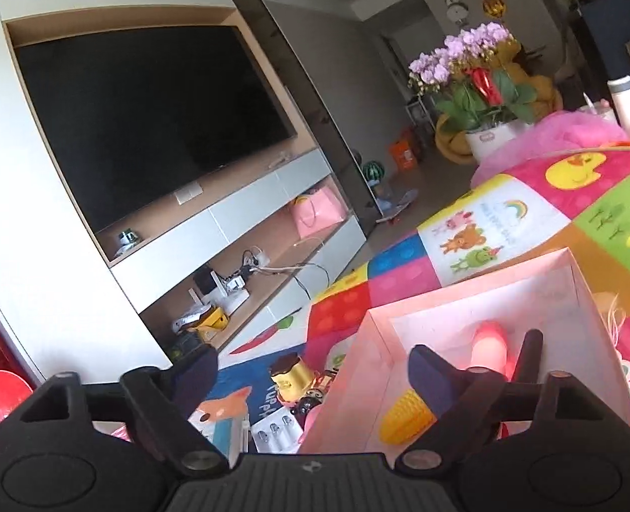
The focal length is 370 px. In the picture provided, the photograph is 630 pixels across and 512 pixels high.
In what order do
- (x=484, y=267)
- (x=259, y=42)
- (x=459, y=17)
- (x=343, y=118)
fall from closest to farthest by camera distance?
(x=484, y=267) < (x=259, y=42) < (x=343, y=118) < (x=459, y=17)

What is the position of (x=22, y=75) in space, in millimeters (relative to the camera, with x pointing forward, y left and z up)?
(1028, 1169, 730)

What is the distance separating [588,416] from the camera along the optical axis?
6.3cm

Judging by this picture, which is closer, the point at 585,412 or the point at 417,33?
the point at 585,412

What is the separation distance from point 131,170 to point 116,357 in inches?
30.32

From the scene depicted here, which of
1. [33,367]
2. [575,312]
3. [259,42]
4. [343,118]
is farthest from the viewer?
[343,118]

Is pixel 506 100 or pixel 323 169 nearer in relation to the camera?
pixel 506 100

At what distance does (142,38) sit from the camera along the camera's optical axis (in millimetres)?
1568

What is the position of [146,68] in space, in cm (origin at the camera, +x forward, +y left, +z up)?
(156.5, 83.2, 93.5)

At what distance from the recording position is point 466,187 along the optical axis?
240.7 centimetres

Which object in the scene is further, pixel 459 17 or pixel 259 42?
pixel 459 17

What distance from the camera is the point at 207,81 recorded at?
1.87m

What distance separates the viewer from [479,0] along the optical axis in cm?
373.9

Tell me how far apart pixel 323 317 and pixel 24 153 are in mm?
1198

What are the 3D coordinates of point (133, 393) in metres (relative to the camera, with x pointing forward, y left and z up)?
(0.076, 0.042, -0.032)

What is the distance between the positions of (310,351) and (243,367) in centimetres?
11.3

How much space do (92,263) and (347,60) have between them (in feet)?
12.43

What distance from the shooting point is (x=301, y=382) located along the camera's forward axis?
0.37 meters

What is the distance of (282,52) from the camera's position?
240.6cm

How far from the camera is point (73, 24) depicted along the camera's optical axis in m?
1.24

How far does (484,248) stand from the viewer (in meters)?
0.46

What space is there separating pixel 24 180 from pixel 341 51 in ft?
12.41

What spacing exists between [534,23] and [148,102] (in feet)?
14.98
